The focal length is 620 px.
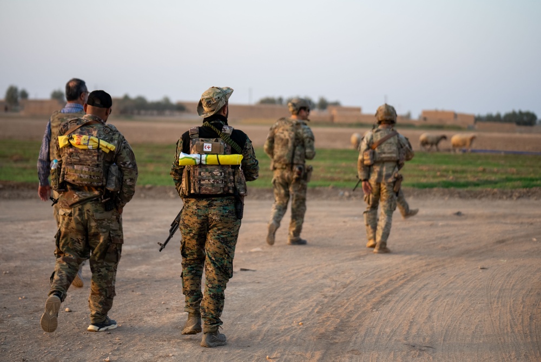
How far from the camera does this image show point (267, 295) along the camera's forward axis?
7348mm

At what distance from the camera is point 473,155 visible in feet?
105

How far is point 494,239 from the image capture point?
1101cm

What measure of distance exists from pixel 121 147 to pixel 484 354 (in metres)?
3.75

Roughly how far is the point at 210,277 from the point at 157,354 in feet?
2.60

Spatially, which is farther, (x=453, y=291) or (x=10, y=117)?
(x=10, y=117)

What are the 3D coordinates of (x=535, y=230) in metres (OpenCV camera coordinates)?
(5.08, 0.94, 11.88)

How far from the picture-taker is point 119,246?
5875 millimetres

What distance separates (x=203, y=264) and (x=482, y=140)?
43.1 meters

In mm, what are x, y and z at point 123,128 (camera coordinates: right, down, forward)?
(-13602, -4885, 57531)

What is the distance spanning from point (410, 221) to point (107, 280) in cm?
830

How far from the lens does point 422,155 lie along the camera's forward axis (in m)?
31.4

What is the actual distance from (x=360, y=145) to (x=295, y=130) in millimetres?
1102

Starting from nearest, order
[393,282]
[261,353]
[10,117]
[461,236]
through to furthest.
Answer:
[261,353]
[393,282]
[461,236]
[10,117]

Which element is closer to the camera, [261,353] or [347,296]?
[261,353]

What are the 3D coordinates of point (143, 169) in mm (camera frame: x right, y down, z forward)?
(-4723, -411, 23031)

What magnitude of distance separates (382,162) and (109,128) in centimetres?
527

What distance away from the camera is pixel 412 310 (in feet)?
22.1

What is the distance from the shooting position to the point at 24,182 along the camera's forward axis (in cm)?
1784

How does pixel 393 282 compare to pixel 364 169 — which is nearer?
pixel 393 282

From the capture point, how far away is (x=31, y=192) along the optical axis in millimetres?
16906

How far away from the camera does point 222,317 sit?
652 centimetres

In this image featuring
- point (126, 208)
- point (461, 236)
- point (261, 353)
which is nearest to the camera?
point (261, 353)
